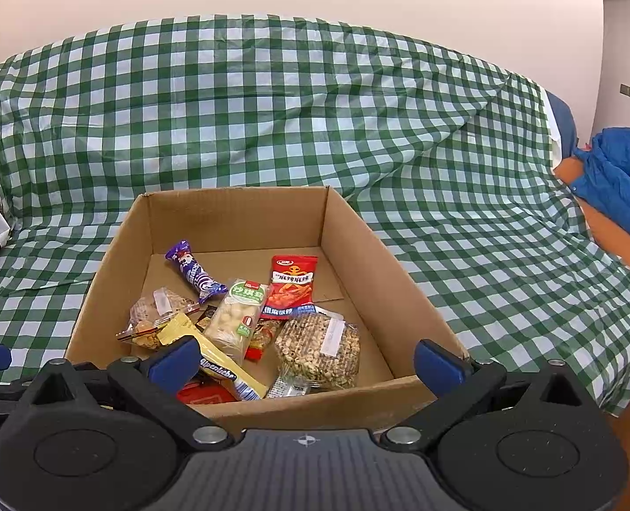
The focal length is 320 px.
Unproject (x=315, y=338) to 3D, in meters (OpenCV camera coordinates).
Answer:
(0.001, 0.079, 0.309)

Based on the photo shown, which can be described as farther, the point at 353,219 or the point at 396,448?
the point at 353,219

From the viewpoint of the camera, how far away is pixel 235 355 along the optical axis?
285 mm

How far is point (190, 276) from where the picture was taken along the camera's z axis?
0.40 meters

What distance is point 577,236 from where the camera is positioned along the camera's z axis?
728mm

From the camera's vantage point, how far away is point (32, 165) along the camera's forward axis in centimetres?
49.9

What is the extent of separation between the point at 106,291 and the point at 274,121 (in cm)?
52.5

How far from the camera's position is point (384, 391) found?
0.624ft

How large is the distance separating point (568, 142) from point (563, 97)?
36.8 centimetres

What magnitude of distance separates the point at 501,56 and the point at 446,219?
0.77 m

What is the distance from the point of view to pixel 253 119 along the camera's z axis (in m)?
0.66

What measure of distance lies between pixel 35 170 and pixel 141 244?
16.72 inches

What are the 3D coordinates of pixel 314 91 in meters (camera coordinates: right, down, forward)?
(0.000, -0.368, 0.672)

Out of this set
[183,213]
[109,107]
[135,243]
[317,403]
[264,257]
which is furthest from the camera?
[109,107]

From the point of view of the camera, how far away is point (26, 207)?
0.53 metres

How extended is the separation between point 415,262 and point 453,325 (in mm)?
162

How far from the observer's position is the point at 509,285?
53.6 centimetres

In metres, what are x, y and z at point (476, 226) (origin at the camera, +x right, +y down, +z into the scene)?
(0.391, -0.071, 0.732)

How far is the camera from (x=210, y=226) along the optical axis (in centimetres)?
47.0

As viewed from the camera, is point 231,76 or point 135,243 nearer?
point 135,243

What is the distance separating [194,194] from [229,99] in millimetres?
311

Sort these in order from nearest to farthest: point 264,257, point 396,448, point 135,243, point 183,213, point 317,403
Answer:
1. point 396,448
2. point 317,403
3. point 135,243
4. point 183,213
5. point 264,257

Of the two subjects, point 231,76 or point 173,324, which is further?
point 231,76
